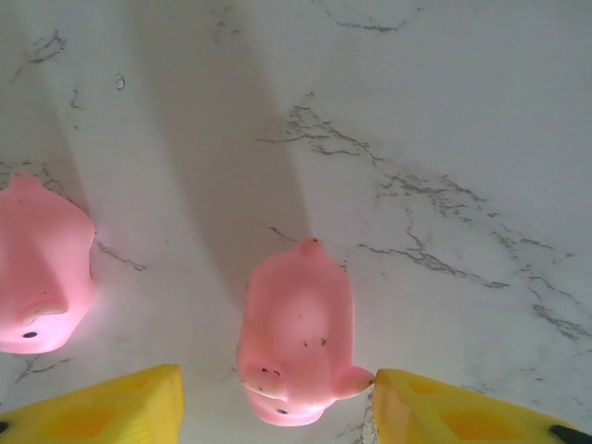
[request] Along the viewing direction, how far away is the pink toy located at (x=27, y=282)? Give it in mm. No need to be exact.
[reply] 97 mm
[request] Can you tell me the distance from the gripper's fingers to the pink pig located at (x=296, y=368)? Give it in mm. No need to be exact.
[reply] 6 mm
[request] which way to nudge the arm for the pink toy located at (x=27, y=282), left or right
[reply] Left
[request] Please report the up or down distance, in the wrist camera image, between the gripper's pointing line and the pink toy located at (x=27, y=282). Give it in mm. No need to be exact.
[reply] Up: 21 mm
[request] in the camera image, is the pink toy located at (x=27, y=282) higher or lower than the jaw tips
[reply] Higher
